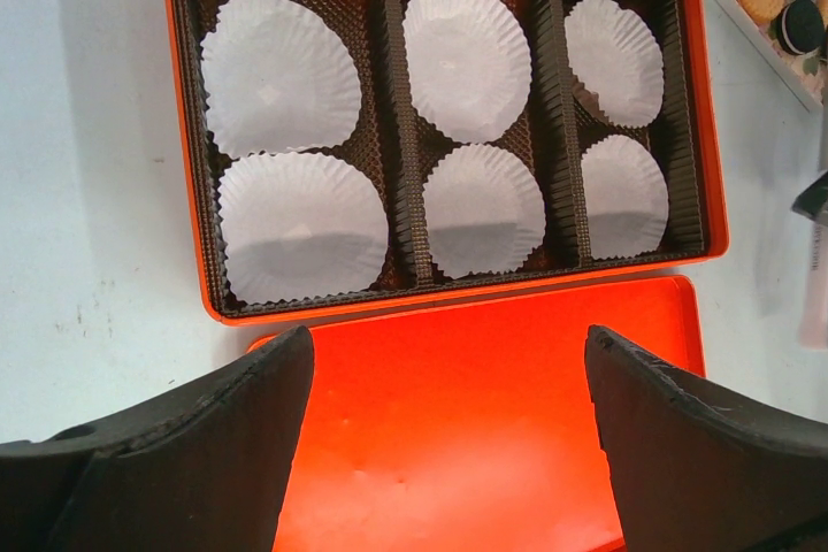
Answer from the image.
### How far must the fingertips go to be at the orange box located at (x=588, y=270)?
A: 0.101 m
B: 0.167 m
B

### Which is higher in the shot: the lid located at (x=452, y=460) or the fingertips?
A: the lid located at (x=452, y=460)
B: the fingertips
B

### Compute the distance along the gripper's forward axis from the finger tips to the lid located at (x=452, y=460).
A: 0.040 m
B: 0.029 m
B

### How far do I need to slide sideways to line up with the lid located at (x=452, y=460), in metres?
0.001 m right

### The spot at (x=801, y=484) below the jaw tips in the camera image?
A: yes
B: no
A

